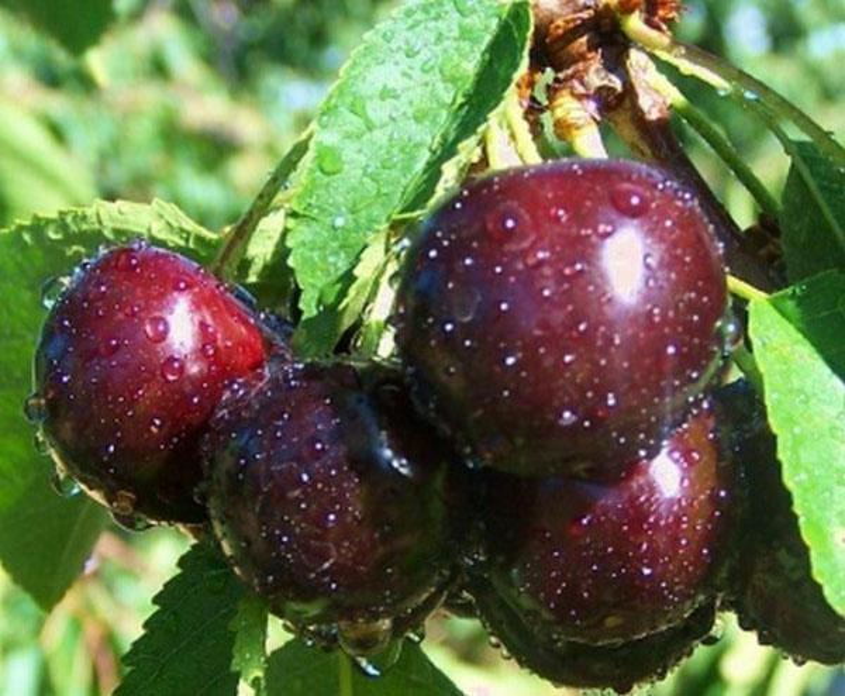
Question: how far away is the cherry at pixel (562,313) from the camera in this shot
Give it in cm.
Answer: 19.9cm

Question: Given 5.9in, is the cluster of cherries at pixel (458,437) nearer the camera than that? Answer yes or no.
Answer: No

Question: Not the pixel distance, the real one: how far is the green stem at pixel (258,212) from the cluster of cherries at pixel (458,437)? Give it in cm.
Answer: 4.1cm

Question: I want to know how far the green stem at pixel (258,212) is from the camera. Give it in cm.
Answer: 23.6cm

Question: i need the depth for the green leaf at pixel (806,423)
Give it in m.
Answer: 0.210m

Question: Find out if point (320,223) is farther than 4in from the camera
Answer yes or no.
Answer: Yes

